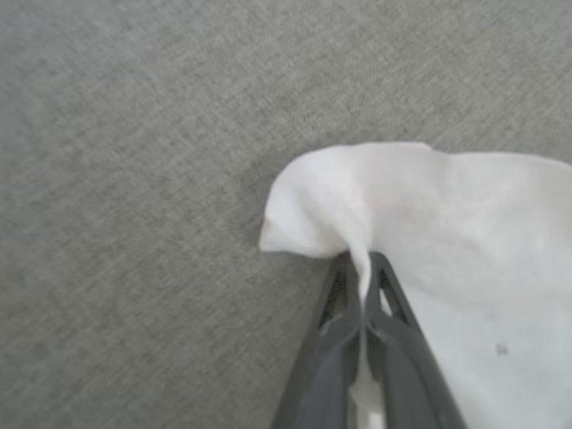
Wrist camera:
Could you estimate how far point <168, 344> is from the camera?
The camera is 123 mm from point <168, 344>.
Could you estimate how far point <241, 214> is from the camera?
The camera is 128 mm from point <241, 214>.
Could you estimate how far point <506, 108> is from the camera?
The camera is 138 mm from point <506, 108>.
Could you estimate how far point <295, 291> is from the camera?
The camera is 127 mm from point <295, 291>.
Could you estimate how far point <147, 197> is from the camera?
The camera is 126 mm from point <147, 197>.
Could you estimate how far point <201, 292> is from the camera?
The camera is 125 mm from point <201, 292>.
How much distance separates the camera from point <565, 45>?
Estimated at 144 mm.
